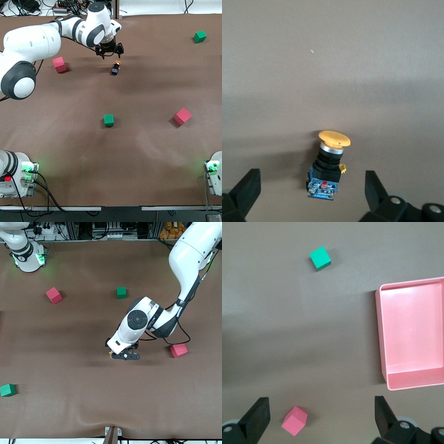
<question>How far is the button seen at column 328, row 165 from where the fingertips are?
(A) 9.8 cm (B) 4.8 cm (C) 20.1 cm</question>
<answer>B</answer>
